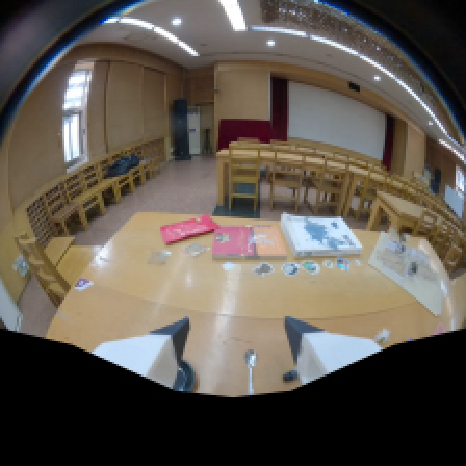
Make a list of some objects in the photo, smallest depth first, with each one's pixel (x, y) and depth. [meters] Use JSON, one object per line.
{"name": "metal spoon", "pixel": [250, 356], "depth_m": 0.295}
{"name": "small sticker", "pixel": [290, 269], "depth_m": 0.505}
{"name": "small sticker", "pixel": [263, 269], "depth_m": 0.506}
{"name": "small sticker", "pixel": [311, 267], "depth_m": 0.509}
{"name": "small sticker", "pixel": [342, 263], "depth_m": 0.519}
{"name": "small sticker", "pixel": [161, 256], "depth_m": 0.542}
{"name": "small sticker", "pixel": [194, 248], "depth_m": 0.582}
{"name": "red and orange book", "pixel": [252, 240], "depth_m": 0.591}
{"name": "red packet", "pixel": [171, 234], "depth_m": 0.632}
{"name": "wooden chair", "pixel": [244, 161], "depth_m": 1.985}
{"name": "wooden chair", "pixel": [279, 154], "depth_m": 2.046}
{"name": "wooden chair", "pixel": [329, 182], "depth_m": 2.237}
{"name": "black speaker", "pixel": [179, 107], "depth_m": 4.401}
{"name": "white projection screen", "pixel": [315, 113], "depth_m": 4.972}

